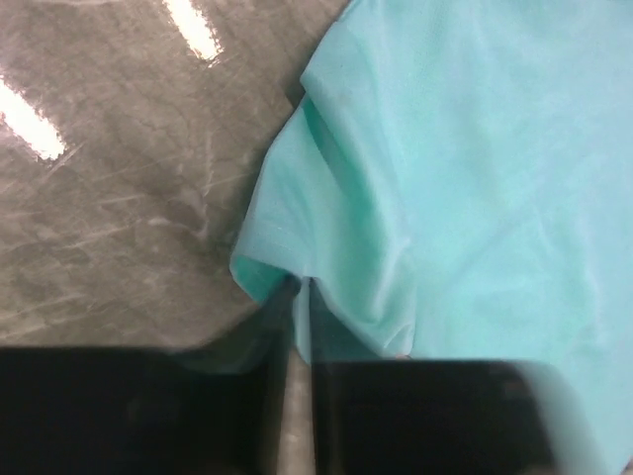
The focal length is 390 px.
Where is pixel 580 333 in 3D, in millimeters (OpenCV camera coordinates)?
(225, 80, 325)

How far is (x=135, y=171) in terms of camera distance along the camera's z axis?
149 millimetres

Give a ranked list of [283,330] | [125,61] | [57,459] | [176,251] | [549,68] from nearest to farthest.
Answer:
[57,459] → [283,330] → [125,61] → [176,251] → [549,68]

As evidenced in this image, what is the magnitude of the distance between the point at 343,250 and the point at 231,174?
66 mm

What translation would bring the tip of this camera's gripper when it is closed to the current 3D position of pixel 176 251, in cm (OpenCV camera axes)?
(-5.4, -1.3, 1.7)

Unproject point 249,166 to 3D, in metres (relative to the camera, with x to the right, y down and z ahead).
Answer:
(-0.028, -0.031, 0.166)

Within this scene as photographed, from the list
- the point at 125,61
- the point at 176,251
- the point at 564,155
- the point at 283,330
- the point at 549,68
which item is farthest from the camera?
the point at 564,155

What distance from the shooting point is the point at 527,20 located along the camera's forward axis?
0.639 feet

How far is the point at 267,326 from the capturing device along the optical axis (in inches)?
3.69

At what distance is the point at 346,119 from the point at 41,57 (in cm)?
11.3

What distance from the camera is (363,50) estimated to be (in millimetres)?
167

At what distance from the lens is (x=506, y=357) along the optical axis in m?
0.299

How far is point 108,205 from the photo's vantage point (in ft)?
0.488

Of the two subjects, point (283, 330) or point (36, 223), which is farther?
point (36, 223)

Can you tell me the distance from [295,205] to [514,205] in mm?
148

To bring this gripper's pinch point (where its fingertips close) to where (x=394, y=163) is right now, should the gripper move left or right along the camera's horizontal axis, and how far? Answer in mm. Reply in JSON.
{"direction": "right", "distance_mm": 45}

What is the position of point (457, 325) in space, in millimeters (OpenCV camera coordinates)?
(96, 57, 261)

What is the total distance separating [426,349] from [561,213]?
0.429ft

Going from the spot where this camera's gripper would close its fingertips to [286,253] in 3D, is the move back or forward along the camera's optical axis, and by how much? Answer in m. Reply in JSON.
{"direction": "forward", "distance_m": 0.030}

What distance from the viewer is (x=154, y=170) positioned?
0.151m

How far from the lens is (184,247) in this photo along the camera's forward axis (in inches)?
6.58

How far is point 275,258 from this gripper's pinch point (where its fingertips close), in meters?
0.032

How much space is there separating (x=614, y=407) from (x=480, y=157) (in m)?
0.355

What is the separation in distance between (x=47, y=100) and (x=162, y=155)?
0.040 meters

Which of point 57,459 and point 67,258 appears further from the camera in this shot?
point 67,258

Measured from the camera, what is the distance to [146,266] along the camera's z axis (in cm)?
16.3

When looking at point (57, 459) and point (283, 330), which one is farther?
point (283, 330)
